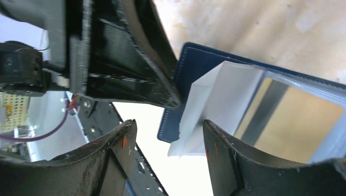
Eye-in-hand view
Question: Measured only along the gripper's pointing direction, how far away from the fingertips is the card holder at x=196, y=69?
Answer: about 3.1 cm

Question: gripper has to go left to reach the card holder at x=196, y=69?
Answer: no

